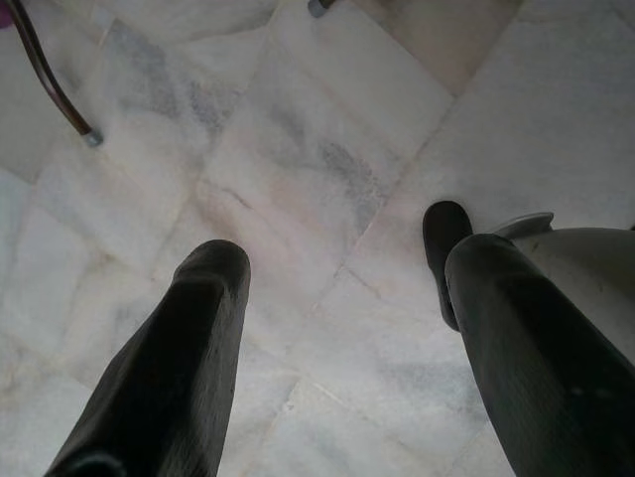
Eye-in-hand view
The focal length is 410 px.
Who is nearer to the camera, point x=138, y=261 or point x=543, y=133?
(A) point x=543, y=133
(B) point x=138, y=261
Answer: A
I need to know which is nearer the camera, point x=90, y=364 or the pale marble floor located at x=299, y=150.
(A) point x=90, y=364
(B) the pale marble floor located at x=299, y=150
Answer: B
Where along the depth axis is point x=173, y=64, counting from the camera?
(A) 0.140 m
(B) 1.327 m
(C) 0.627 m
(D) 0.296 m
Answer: C
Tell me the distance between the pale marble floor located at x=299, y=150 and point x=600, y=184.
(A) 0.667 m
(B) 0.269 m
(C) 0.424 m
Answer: C
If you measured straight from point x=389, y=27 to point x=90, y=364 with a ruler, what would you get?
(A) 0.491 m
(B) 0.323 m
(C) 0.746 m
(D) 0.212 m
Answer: C
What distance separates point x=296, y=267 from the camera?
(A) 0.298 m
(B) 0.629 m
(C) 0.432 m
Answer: B
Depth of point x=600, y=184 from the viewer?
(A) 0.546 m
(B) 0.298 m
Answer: A
